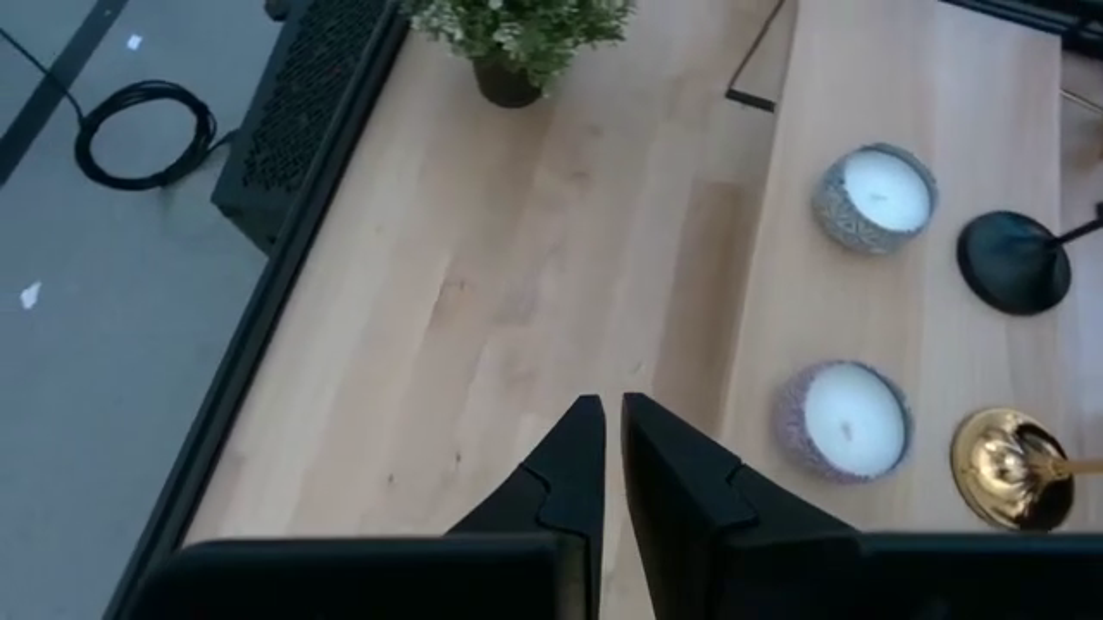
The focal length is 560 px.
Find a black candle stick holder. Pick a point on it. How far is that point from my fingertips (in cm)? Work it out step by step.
Where the fingertips would meet: pixel (607, 413), depth ≈ 11.0 cm
Black candle stick holder: pixel (1012, 257), depth ≈ 33.3 cm
Ahead = object depth - fingertip depth = 33.3 - 11.0 = 22.3 cm
Right of the fingertips ≈ 26.5 cm
Down from the fingertips ≈ -5.4 cm
Total distance = √(ahead² + right² + down²) = √(22.3² + 26.5² + (-5.4)²) = 35.1 cm
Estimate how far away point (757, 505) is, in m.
0.06
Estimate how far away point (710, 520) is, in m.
0.06
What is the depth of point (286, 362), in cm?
43.1
